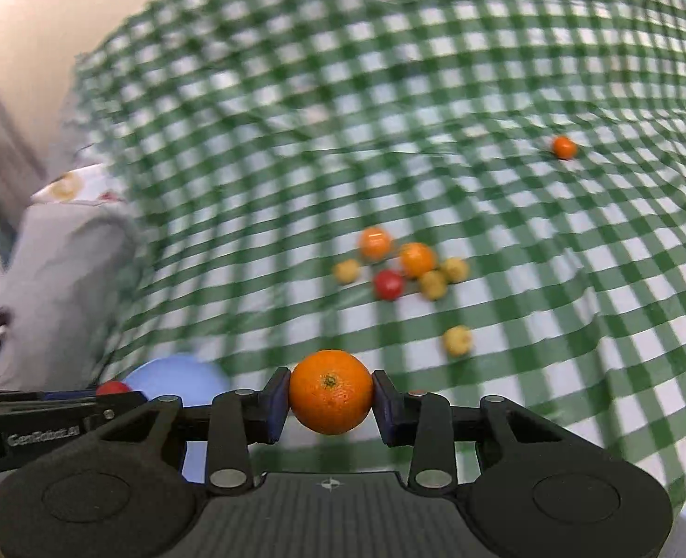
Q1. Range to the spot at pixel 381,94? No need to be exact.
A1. Roughly 21 inches

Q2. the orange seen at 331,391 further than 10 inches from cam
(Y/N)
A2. N

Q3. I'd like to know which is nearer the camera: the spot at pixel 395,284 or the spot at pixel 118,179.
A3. The spot at pixel 395,284

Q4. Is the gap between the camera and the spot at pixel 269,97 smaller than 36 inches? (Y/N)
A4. Y

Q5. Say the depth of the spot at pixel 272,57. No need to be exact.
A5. Roughly 19 inches

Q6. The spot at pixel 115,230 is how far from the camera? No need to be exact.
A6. Roughly 20 inches

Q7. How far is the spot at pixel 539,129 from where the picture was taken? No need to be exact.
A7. Roughly 18 inches

